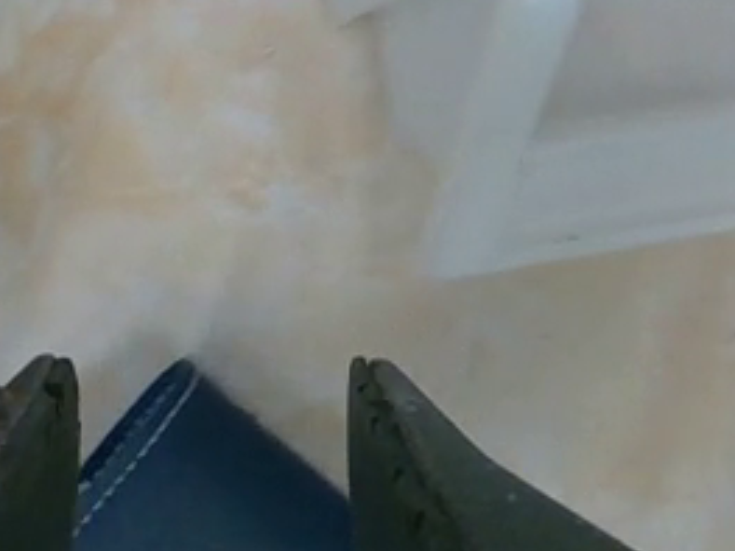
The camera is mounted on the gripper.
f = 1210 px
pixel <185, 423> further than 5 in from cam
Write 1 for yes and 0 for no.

1

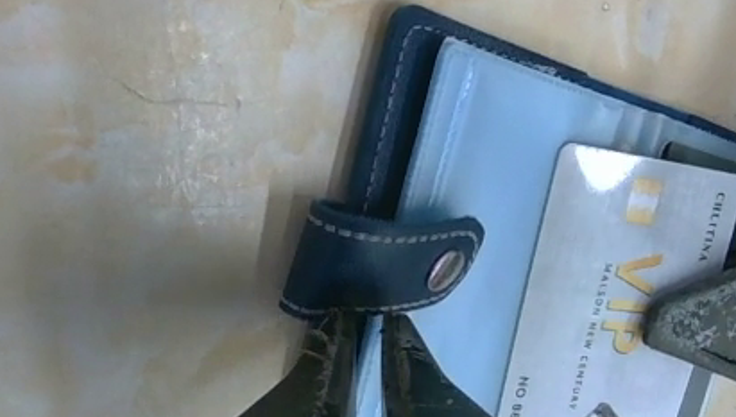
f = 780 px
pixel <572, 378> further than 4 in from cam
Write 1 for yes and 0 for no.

1

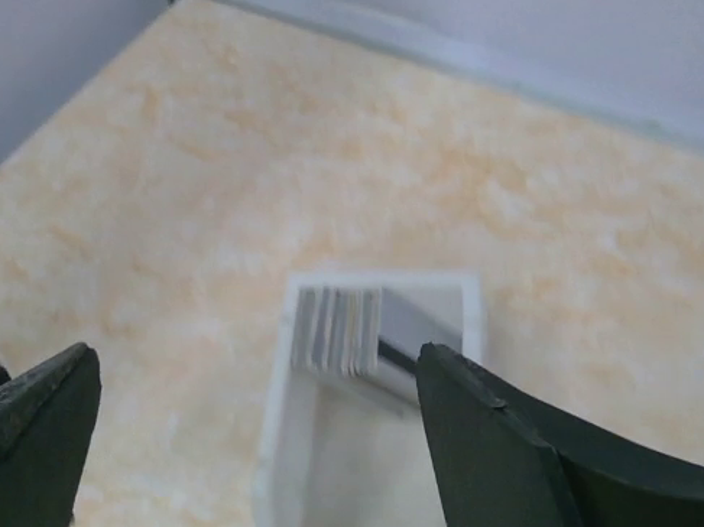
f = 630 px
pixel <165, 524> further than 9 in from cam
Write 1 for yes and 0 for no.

1

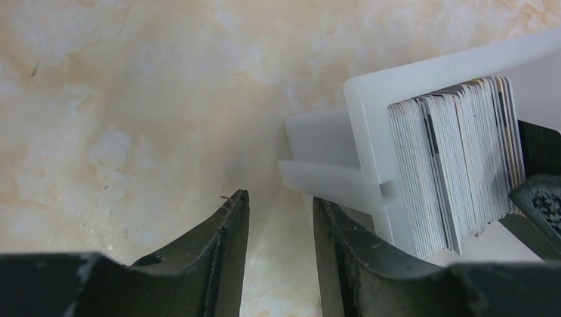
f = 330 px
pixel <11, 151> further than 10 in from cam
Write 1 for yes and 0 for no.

0

